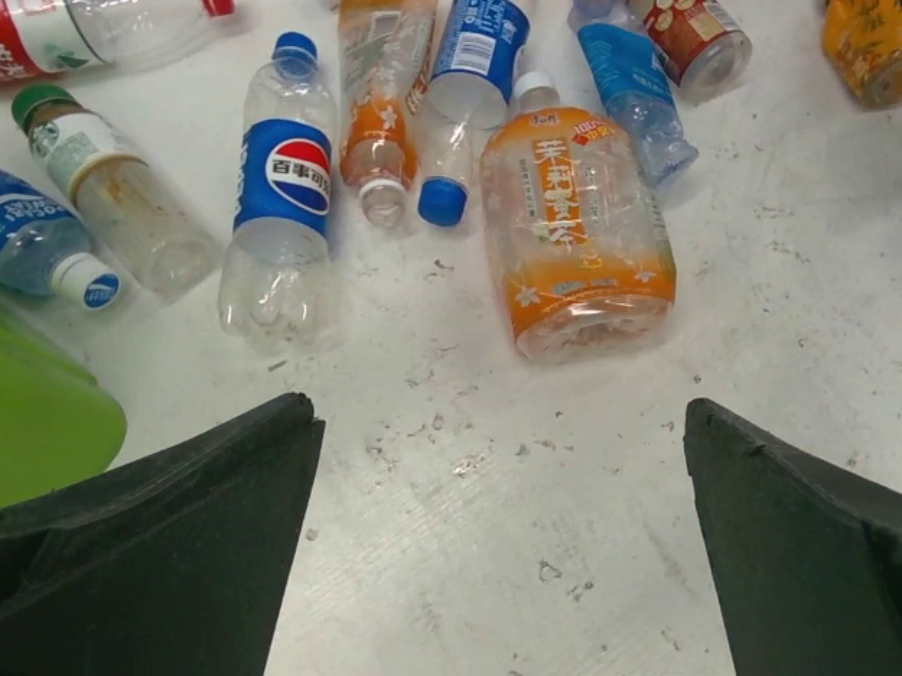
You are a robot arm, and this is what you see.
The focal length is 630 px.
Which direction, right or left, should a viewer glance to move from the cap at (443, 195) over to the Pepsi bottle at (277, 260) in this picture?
left
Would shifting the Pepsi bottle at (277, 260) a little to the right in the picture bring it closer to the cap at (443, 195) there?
yes
